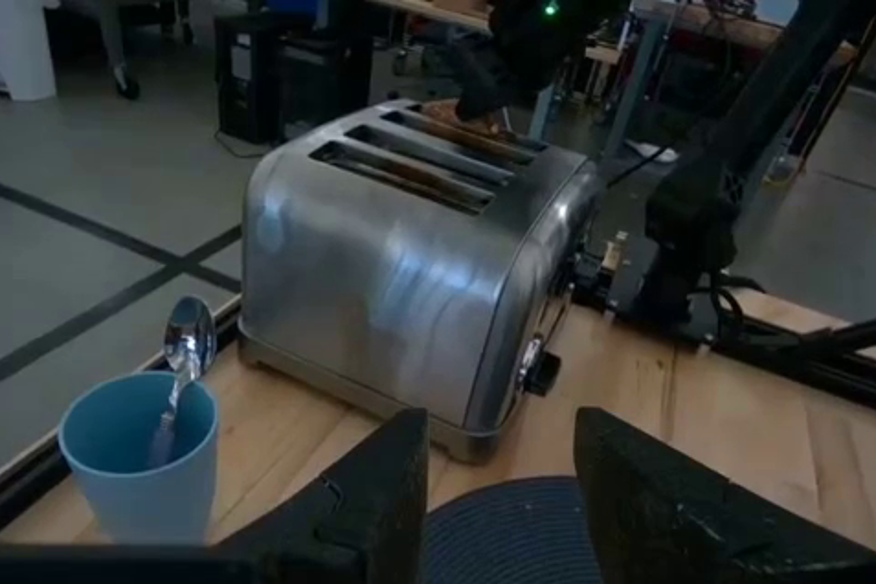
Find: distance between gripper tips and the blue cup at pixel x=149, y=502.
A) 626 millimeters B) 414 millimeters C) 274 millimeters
C

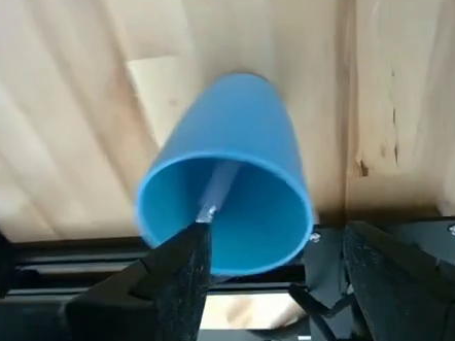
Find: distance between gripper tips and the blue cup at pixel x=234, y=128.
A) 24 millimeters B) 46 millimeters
B

